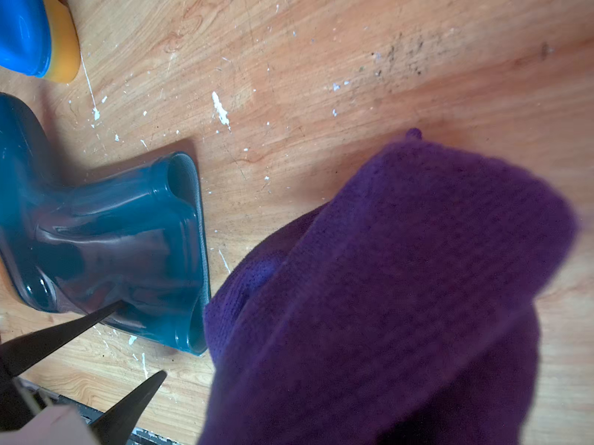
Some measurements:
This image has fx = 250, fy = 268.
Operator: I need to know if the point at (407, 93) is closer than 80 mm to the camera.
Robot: no
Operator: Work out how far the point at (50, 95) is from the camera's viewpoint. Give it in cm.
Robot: 28.8 cm from the camera.
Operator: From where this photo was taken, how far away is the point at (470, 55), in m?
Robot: About 0.135 m.
